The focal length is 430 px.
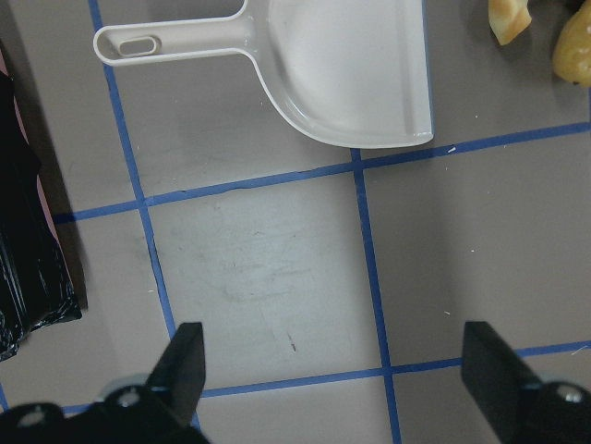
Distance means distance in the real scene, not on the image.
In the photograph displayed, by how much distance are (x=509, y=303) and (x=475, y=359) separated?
38.1 centimetres

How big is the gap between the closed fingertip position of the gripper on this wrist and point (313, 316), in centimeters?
33.4

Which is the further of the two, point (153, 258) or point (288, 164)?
point (153, 258)

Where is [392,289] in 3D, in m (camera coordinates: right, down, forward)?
(0.098, 0.076, 0.474)

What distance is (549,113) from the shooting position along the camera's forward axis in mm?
429

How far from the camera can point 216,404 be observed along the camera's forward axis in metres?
0.52

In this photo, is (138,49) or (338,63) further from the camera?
(338,63)

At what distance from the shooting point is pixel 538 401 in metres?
0.09

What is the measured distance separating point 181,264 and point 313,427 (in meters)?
0.25

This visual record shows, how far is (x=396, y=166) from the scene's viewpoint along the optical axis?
447mm

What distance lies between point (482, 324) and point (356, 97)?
1.099ft

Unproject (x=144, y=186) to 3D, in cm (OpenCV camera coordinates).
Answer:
(-17.2, -3.7, 46.7)

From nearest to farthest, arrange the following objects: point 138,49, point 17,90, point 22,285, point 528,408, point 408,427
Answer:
point 528,408
point 138,49
point 22,285
point 17,90
point 408,427

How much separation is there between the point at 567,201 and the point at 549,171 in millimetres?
37

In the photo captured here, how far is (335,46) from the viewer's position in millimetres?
424

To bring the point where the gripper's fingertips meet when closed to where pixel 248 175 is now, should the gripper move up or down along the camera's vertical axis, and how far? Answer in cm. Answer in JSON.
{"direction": "up", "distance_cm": 8.7}

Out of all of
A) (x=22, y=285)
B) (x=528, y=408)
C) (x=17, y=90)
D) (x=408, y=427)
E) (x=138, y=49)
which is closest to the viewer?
(x=528, y=408)

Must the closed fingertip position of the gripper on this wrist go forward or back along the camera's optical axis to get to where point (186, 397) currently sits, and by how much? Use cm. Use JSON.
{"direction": "back", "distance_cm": 3.9}

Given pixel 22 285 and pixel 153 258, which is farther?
pixel 153 258

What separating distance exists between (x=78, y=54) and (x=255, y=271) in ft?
0.96

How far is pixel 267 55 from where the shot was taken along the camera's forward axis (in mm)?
429

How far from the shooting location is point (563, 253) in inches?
17.95

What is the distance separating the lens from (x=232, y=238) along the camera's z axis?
473 millimetres

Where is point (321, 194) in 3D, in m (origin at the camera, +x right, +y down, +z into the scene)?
(0.020, -0.028, 0.458)

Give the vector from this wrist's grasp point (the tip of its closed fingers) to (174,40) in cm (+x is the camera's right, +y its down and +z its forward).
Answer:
(-11.9, -19.0, 20.3)

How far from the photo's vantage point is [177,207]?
0.47 meters

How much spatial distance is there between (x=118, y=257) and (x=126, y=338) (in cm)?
9.8
